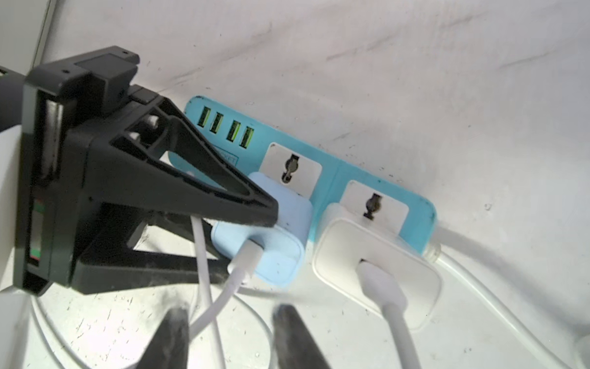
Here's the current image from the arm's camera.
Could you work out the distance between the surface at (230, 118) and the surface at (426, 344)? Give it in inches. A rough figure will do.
About 7 inches.
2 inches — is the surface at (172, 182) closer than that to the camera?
No.
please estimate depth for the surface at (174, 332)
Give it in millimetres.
About 83 millimetres.
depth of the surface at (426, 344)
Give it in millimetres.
About 232 millimetres.
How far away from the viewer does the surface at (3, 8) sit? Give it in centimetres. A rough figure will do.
About 23 centimetres.
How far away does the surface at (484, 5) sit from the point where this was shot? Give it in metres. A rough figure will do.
About 0.23 metres.
